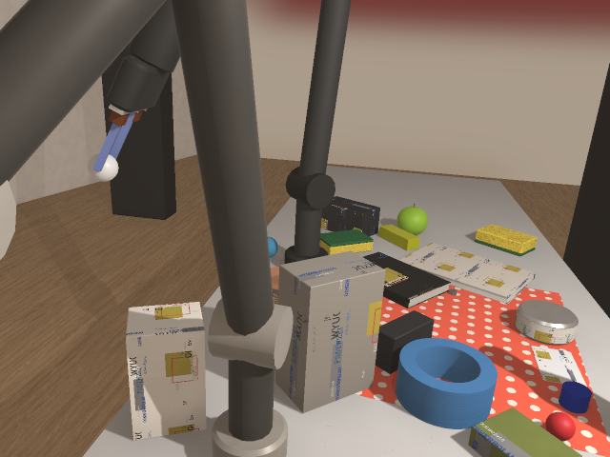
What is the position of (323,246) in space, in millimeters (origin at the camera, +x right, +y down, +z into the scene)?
(39, 37, 1046)

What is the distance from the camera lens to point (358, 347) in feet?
1.943

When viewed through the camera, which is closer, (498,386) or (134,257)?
(498,386)

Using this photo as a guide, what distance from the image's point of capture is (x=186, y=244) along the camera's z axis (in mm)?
2912

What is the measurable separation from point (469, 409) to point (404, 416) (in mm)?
73

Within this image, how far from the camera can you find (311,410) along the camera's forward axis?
0.582 meters

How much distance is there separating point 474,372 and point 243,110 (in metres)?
0.456

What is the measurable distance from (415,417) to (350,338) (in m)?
0.118

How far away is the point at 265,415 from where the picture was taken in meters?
0.482

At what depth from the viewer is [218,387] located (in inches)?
24.11

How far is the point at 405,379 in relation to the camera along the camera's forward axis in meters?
0.586

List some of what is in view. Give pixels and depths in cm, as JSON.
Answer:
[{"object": "ball", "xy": [560, 426], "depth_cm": 54.3}, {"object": "sponge", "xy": [506, 240], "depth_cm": 109.6}, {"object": "can", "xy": [546, 322], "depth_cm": 73.7}, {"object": "block", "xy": [400, 338], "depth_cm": 64.6}]

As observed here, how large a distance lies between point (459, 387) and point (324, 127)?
0.484 metres

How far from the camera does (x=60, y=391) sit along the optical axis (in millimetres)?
1635

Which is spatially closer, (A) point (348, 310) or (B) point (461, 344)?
(A) point (348, 310)

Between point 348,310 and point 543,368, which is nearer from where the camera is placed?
point 348,310

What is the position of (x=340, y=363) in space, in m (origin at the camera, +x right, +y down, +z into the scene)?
(0.041, 0.156, 0.583)

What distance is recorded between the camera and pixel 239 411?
1.556ft
